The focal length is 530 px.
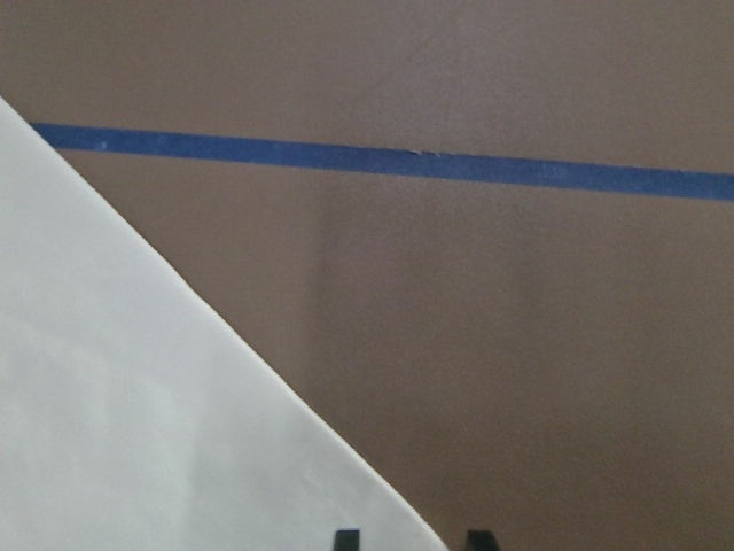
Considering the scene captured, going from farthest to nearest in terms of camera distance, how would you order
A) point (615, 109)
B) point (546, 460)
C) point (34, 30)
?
point (34, 30)
point (615, 109)
point (546, 460)

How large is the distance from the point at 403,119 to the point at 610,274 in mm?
91

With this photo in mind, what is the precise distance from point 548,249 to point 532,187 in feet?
0.076

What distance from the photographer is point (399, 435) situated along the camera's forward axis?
166 millimetres

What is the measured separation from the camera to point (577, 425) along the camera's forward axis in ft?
0.537

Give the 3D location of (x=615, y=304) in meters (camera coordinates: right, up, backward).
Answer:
(0.081, -0.010, -0.173)

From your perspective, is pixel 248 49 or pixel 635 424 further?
pixel 248 49

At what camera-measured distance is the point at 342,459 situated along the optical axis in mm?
164

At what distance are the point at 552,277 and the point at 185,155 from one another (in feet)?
0.456

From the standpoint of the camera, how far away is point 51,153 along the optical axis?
201 mm

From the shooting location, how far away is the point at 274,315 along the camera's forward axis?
179 millimetres

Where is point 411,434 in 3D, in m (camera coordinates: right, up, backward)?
(0.013, -0.050, -0.166)

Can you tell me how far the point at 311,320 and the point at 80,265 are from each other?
0.278ft

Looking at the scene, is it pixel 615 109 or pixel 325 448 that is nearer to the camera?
pixel 325 448

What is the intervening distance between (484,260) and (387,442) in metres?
0.068

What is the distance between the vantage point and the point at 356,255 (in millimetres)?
183

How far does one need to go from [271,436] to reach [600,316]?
0.113m

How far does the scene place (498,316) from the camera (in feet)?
0.572

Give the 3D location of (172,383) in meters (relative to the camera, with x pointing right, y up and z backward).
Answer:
(-0.064, -0.036, -0.173)

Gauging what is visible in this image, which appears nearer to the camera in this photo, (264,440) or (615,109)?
(264,440)

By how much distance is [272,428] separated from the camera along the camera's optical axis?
0.168 meters

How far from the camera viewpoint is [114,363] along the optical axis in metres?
0.176

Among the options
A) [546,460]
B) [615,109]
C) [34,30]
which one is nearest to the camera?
[546,460]
